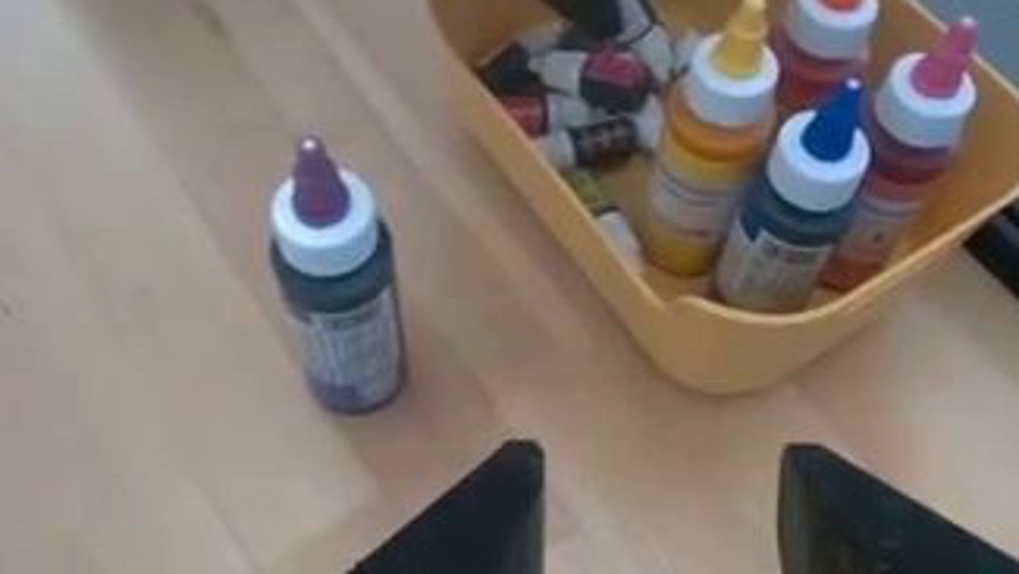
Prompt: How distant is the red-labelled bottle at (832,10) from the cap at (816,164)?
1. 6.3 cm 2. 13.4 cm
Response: 1.

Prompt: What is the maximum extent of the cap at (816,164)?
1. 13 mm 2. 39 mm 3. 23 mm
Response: 2.

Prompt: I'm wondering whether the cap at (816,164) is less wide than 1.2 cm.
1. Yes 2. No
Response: 2.

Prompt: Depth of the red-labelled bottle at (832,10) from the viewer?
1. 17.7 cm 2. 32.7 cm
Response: 2.

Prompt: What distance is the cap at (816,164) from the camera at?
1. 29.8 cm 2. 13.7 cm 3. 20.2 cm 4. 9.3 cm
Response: 1.

